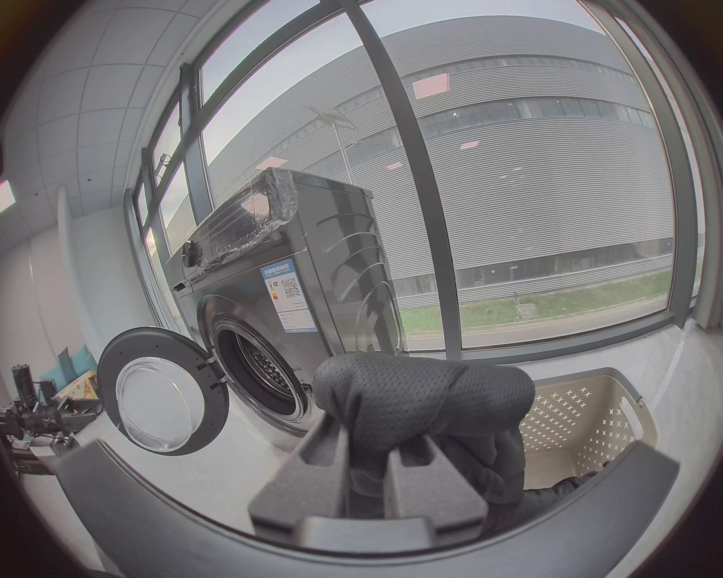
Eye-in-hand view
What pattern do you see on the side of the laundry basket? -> The basket's side is covered in small cut-out holes.
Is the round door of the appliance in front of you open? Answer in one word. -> Yes
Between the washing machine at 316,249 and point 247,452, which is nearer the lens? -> washing machine at 316,249
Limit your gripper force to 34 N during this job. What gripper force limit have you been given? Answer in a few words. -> 34 N
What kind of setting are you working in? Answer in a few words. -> A room with large windows
